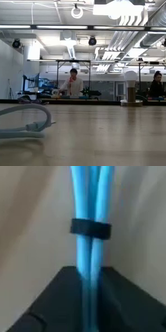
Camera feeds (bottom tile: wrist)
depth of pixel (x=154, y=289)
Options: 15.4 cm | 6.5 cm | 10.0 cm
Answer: 10.0 cm
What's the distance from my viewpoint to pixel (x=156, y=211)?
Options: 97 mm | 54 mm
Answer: 97 mm
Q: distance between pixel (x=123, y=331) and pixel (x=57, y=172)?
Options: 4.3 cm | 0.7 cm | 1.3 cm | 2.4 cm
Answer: 4.3 cm
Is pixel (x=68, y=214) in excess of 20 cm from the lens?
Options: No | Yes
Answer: No
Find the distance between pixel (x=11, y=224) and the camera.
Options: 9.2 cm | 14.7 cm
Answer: 9.2 cm
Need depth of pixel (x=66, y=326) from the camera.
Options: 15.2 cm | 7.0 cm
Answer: 7.0 cm
